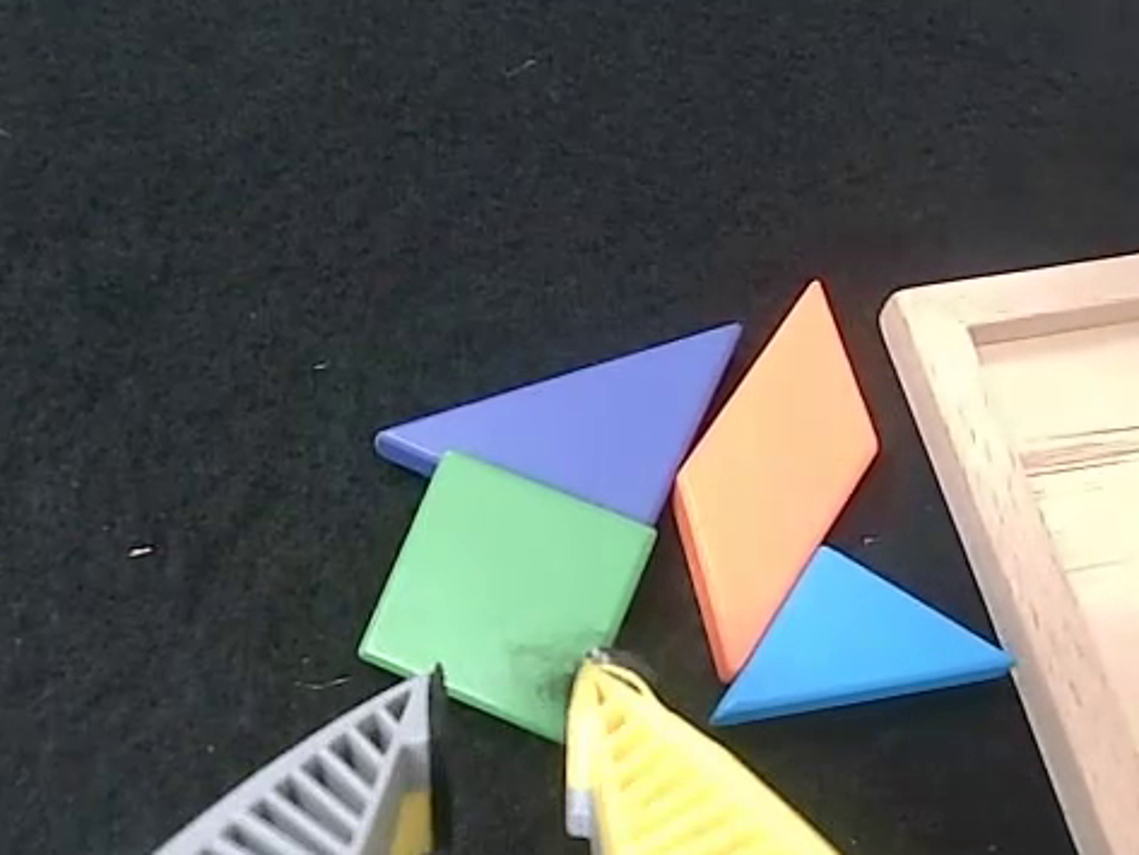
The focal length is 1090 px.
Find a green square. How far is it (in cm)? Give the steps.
Position in the image: (511, 581)
Edge pixels: (403, 549), (613, 639)
Apparent size = √((613 - 403)² + (639 - 549)²) = 228 px
Real size ≈ 3.3 cm
Depth = focal length × real size / apparent size = 1090 × 3.3 / 228 = 15.8 cm
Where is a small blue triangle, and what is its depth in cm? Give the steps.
Position in the image: (848, 641)
Edge pixels: (837, 552), (863, 699)
Apparent size = √((863 - 837)² + (699 - 552)²) = 149 px
Real size ≈ 2.3 cm
Depth = focal length × real size / apparent size = 1090 × 2.3 / 149 = 16.8 cm
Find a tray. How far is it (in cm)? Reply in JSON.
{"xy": [1106, 405], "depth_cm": 18.6}
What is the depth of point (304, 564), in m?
0.174
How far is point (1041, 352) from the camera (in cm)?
19.1
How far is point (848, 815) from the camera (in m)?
0.160
